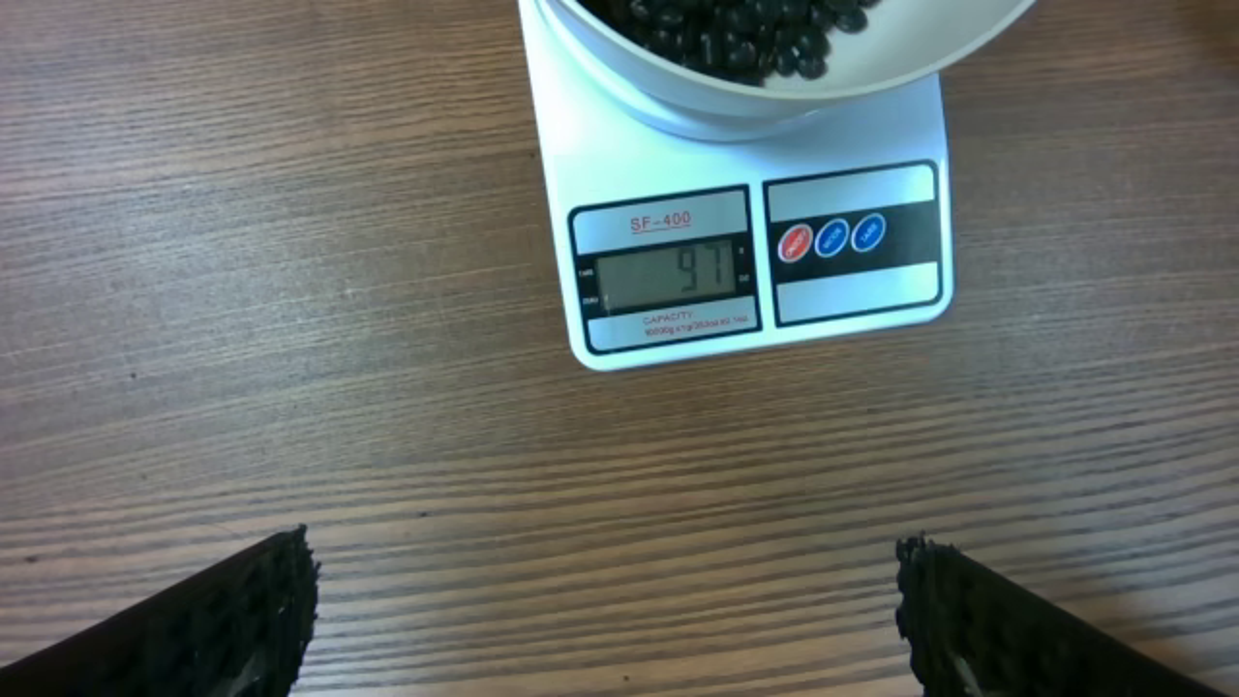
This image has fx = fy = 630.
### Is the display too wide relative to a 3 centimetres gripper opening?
nope

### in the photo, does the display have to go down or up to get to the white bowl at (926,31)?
up

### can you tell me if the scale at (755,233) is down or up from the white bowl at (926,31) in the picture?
down

